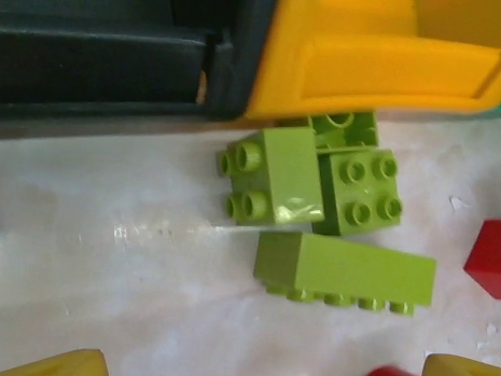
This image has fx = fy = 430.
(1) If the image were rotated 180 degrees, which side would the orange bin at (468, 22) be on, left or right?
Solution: Left
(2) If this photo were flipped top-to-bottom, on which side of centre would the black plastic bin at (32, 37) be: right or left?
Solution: Left
